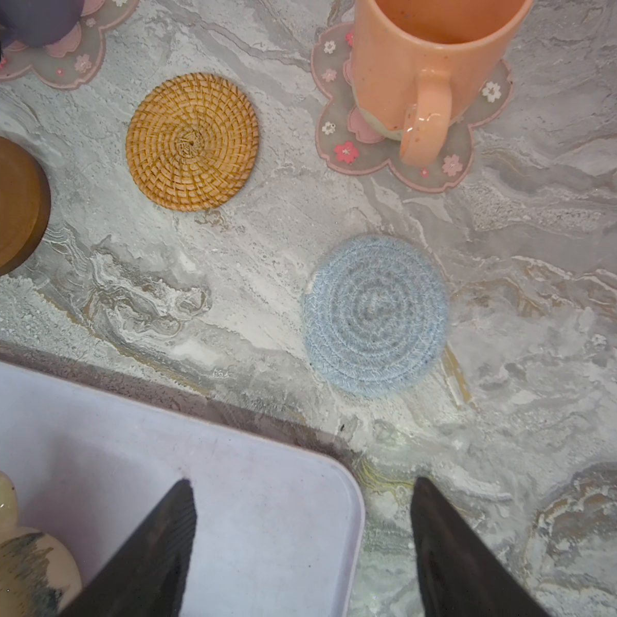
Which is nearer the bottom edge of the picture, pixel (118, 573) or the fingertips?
Pixel (118, 573).
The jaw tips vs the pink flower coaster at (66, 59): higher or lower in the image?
Lower.
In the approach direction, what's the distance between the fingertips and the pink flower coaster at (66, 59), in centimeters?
Approximately 28.6 centimeters.
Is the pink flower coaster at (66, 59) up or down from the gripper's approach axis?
Up.
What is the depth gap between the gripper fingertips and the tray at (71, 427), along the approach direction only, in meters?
0.127 meters.
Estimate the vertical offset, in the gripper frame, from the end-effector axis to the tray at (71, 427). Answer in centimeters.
Down by 10.4 centimeters.
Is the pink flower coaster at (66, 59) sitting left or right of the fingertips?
Left.
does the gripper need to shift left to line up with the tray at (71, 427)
yes
